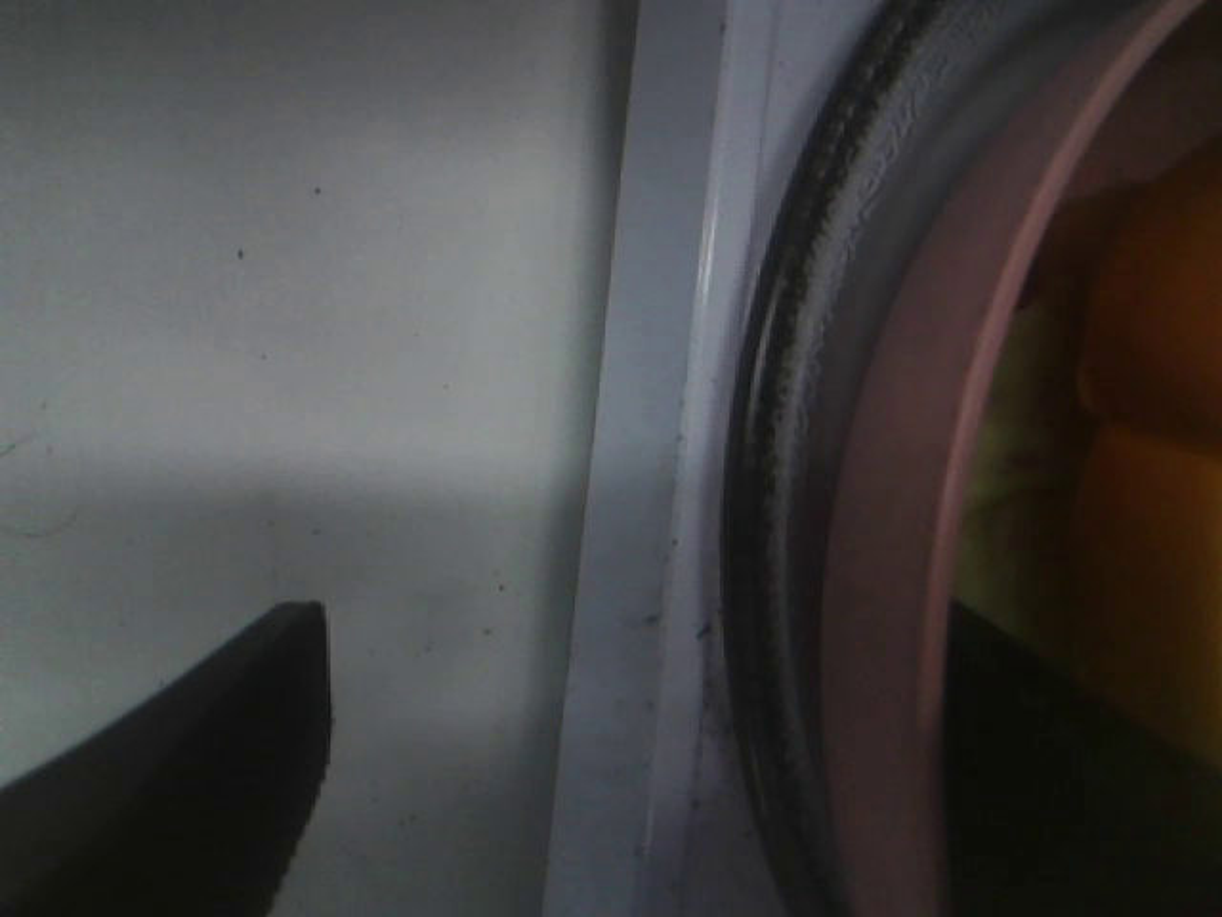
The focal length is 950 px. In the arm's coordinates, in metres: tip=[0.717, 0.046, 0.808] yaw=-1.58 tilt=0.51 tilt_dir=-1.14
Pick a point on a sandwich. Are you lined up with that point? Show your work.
Sandwich: pixel (1148, 383)
Going straight down, the gripper lands at: (452, 544)
Gap right in the picture ≈ 0.069 m
Gap up in the picture ≈ 0.036 m
Picture right, in the arm's axes = (cos(yaw), sin(yaw)) = (cos(-1.58), sin(-1.58)) = (-0.009, -1.000)
Picture up, in the arm's axes = (-sin(yaw), cos(yaw)) = (1.000, -0.009)
Move = gap right × picture right + gap up × picture up = 0.069 × (-0.009, -1.000) + 0.036 × (1.000, -0.009) = (0.035, -0.069) m
Goal = tip + move = (0.717, 0.046) + (0.035, -0.069) = (0.752, -0.023) m
Distance to move = √(0.035² + (-0.069)²) = 0.077 m
Lined up (within 0.02 m)? 0.077 ≥ 0.02, so no
